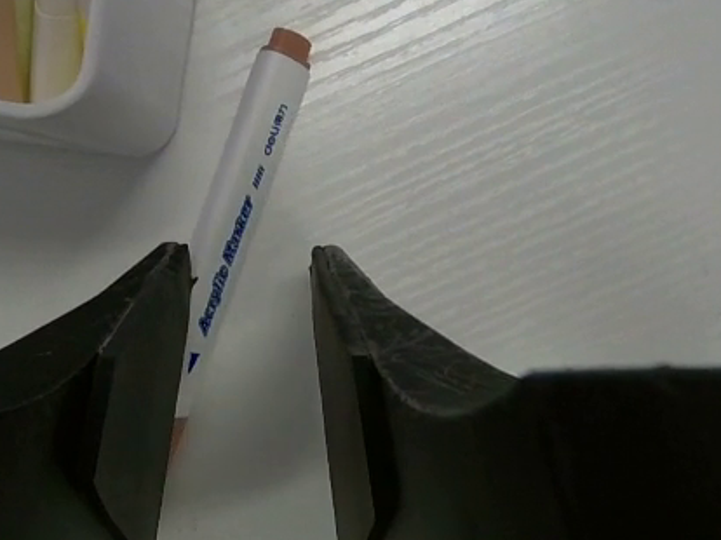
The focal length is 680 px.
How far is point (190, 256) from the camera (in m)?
0.160
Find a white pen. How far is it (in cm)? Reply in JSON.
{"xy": [272, 94], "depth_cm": 16.3}
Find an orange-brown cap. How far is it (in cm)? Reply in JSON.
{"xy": [288, 42], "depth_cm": 16.3}
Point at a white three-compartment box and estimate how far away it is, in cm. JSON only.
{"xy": [121, 107], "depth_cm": 11.4}
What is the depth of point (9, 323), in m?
0.163
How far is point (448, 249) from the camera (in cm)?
16.0
